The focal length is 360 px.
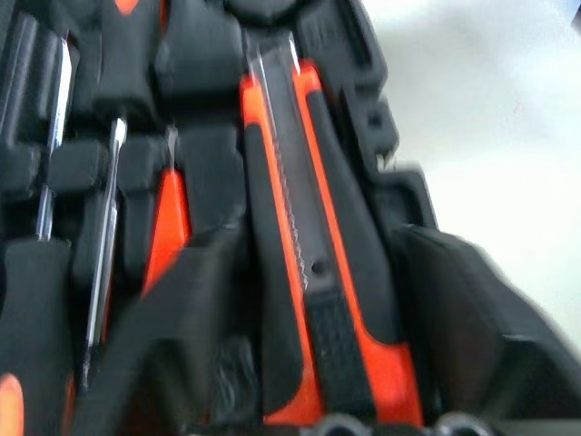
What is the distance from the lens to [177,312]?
0.067m

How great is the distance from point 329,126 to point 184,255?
0.059 meters

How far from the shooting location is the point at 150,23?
0.138 metres

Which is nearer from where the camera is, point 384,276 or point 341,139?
point 384,276

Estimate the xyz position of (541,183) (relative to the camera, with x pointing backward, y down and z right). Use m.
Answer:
(-0.134, -0.014, 0.096)

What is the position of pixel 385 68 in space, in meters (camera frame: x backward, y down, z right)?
(-0.123, -0.053, 0.033)

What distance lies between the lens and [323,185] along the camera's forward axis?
0.337 feet

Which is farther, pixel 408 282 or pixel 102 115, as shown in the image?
pixel 102 115

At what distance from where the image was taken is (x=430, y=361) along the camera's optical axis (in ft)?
0.292

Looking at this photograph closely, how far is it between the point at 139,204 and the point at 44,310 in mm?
38

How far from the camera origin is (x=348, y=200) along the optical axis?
0.100 meters

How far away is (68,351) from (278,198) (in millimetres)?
69

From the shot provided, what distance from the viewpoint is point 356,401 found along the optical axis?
8.1 centimetres

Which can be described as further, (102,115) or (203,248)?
(102,115)

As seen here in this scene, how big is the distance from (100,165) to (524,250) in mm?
146

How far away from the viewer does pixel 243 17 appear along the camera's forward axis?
145 millimetres

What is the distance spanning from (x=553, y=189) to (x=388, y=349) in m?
0.100

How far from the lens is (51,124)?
0.122 meters

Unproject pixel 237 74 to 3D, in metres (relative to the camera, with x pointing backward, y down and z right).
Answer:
(-0.132, -0.054, -0.019)

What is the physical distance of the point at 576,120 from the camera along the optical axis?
14.6cm
